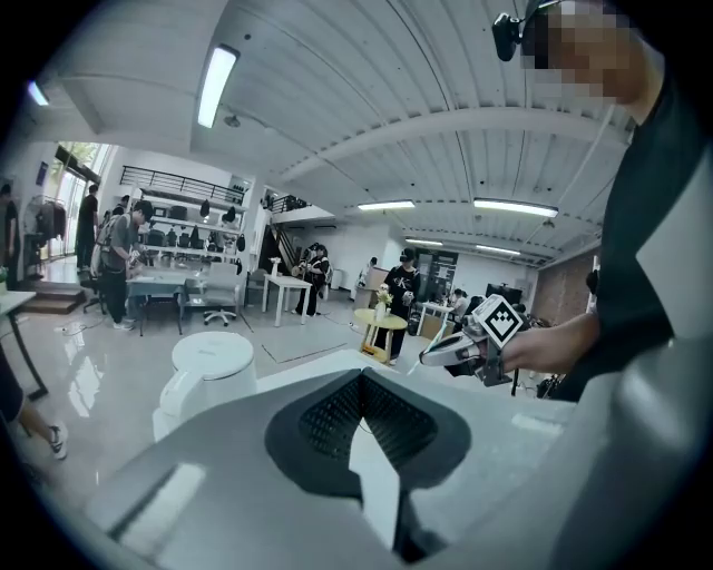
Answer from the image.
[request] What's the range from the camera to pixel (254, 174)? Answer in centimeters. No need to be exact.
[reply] 266 cm
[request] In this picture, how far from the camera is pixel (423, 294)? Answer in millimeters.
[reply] 4921 mm
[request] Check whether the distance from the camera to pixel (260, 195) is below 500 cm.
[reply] Yes
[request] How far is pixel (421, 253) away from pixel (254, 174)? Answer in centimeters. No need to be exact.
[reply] 473 cm
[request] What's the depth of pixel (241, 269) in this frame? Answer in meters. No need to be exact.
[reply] 2.53 m
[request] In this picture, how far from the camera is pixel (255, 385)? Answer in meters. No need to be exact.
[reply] 0.24 m
